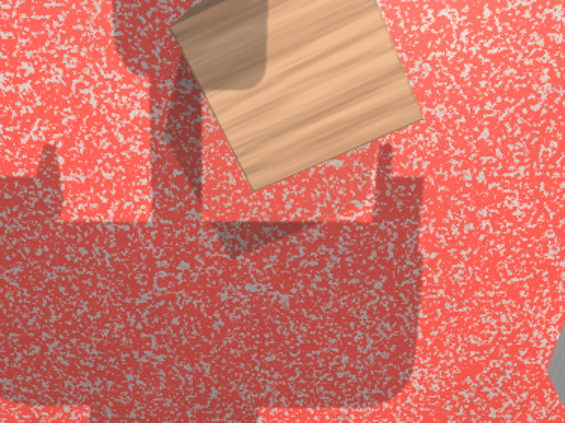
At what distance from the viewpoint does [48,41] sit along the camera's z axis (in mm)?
215

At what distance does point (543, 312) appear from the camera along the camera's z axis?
260mm

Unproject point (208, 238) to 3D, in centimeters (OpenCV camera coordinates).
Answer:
(-2.8, 1.0, 24.5)

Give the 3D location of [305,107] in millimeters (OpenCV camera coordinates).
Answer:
(6, -28, 174)

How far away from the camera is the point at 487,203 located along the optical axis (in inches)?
9.51

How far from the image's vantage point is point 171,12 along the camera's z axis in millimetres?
212

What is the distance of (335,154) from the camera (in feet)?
0.588

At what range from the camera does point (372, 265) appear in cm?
25.1

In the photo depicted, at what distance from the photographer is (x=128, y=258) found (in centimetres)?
24.8

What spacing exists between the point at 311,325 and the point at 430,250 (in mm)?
55

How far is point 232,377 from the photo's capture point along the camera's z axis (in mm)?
271

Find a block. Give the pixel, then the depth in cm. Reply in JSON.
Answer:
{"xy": [297, 63], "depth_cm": 16.9}
